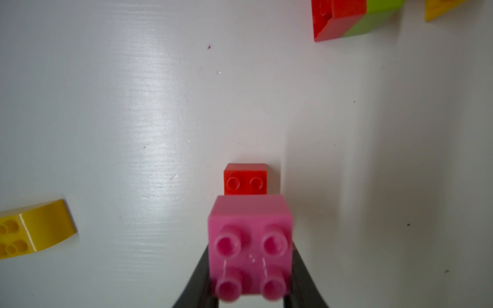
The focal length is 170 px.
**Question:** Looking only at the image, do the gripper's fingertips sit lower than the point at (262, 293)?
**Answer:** no

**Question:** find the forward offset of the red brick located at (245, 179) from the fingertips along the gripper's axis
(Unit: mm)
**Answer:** 37 mm

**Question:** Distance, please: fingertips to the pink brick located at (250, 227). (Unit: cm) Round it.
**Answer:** 4 cm

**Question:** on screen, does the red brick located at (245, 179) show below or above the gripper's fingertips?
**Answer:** above

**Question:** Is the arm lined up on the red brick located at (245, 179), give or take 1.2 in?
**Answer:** yes

